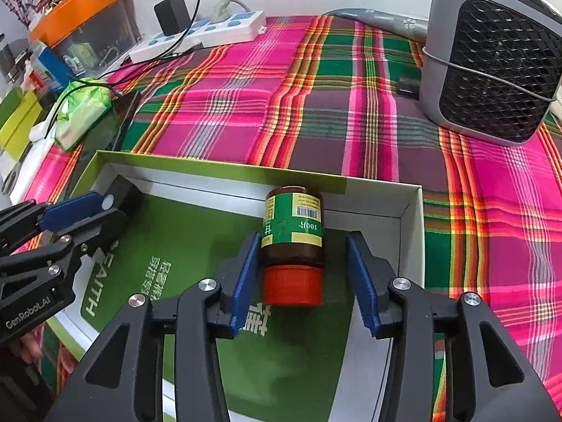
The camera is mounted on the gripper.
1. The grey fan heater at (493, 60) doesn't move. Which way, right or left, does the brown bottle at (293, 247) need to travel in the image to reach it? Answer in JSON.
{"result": "right"}
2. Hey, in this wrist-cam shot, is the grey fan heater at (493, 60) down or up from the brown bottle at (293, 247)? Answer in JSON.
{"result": "up"}
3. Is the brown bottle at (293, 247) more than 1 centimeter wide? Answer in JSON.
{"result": true}
